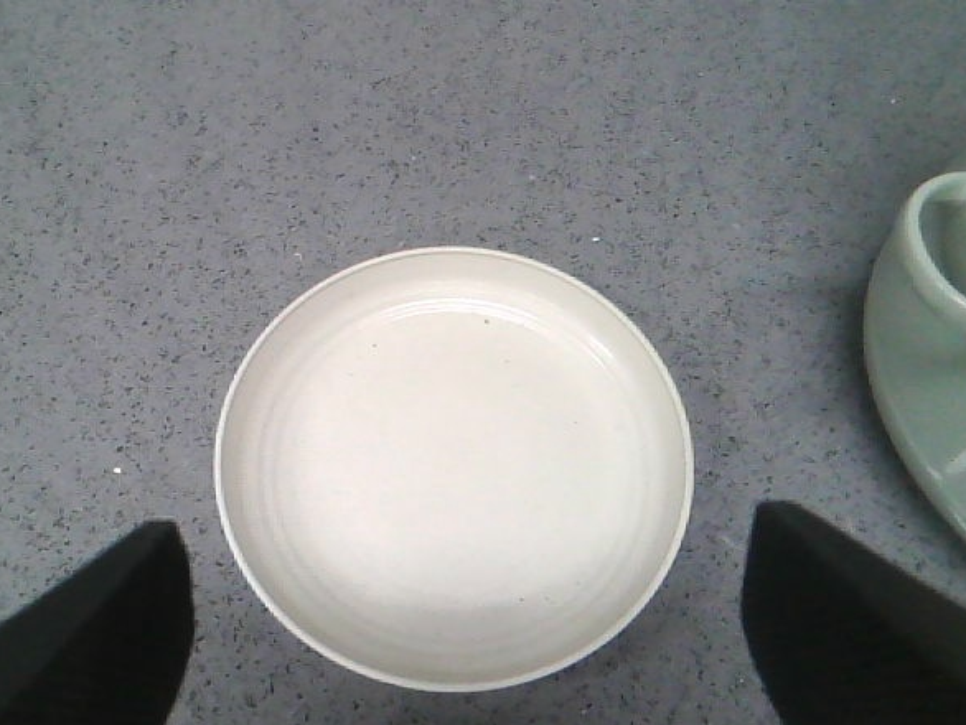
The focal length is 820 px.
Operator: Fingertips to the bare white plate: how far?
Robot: 9.1 in
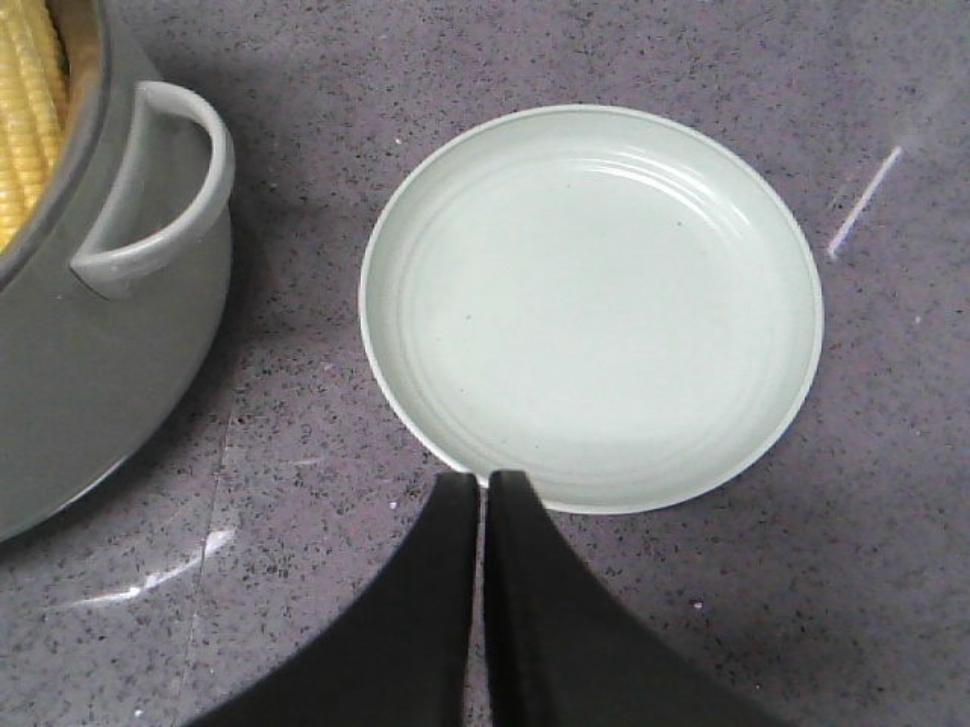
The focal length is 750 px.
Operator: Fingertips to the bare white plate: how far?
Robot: 9.2 in
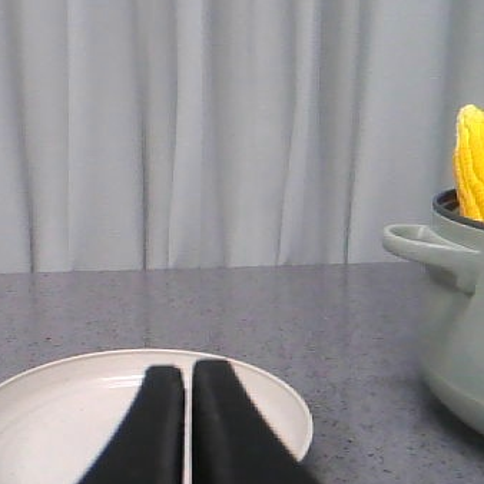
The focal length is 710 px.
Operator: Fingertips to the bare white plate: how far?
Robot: 12.6 in
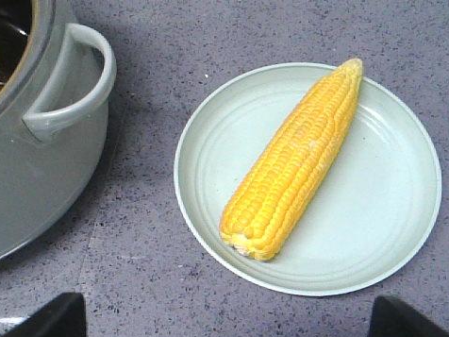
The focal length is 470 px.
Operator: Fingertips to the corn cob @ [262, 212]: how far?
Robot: 7.5 in
